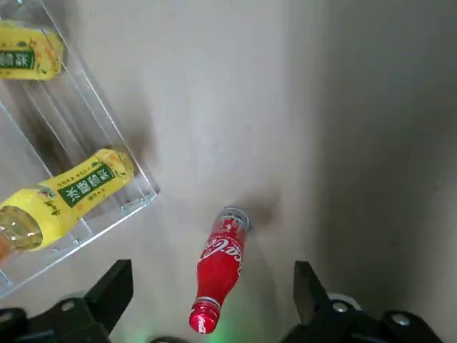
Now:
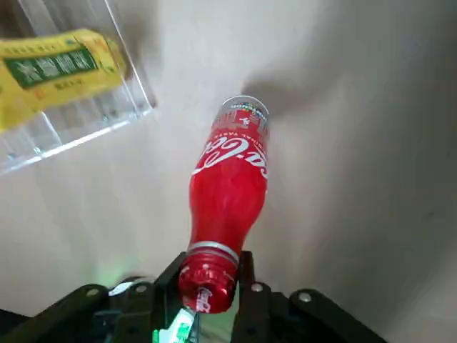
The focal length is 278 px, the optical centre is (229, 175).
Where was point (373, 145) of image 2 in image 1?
[329, 196]
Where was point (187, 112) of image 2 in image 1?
[184, 193]
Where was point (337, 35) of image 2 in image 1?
[280, 125]
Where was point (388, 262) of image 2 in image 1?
[375, 290]
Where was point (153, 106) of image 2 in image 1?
[158, 192]
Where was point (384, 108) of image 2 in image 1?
[329, 168]
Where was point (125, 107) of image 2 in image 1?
[136, 195]
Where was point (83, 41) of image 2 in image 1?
[103, 159]
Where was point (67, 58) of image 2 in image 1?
[94, 175]
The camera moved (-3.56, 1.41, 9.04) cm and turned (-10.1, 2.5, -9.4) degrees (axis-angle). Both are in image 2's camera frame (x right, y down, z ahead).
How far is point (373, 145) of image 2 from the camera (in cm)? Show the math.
Match in image 1: (329, 196)
Lens distortion: small
Corrected for the turn = (329, 196) rotated by (10.1, -2.5, 9.4) degrees = (315, 162)
Shift in x = 315 - 373 = -58 px
Pixels from centre = 315 - 229 = 86 px
Depth = (focal length * move right - pixels from centre * move ahead) / shift = (278 * (-3.56) - 86 * 9.04) / (-58) = (-989.68 - 777.44) / (-58) = -1767.12 / (-58) = 30.5 cm
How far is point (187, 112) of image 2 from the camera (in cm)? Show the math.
Match in image 1: (184, 193)
Lens distortion: small
Corrected for the turn = (184, 193) rotated by (10.1, -2.5, 9.4) degrees = (173, 135)
Shift in y = 135 - 112 = 23 px
Pixels from centre = 135 - 175 = -40 px
Depth = (focal length * move down - pixels from centre * move ahead) / shift = (278 * 1.41 - (-40) * 9.04) / 23 = (391.98 - (-361.6)) / 23 = 753.58 / 23 = 32.8 cm
